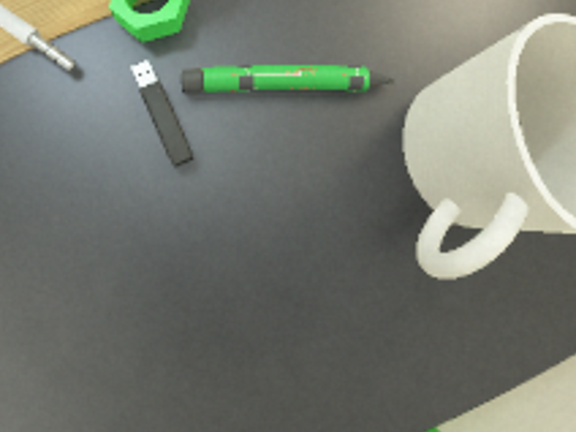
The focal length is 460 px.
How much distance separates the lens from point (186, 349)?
208 millimetres

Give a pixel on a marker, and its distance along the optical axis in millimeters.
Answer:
(281, 77), 206 millimeters

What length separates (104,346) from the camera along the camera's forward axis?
0.202m

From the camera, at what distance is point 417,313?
0.225 meters

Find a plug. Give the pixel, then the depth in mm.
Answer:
(164, 115), 199 mm

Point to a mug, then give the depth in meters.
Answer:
(563, 134), 0.201 meters

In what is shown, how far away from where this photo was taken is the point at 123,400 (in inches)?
7.97

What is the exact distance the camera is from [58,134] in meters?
0.202

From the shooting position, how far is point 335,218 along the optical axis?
21.9cm
